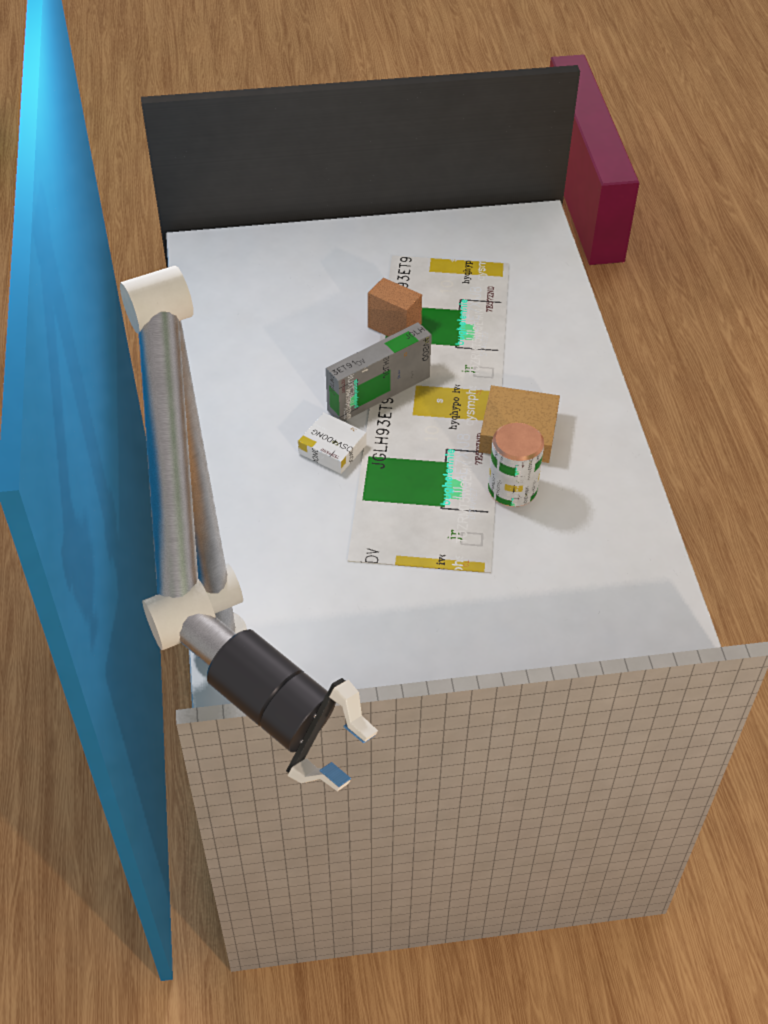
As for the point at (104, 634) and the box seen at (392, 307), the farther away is the box seen at (392, 307).
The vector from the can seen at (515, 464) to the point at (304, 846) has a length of 2 feet.
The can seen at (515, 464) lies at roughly 6 feet from the camera.
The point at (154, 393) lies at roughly 4 feet from the camera.
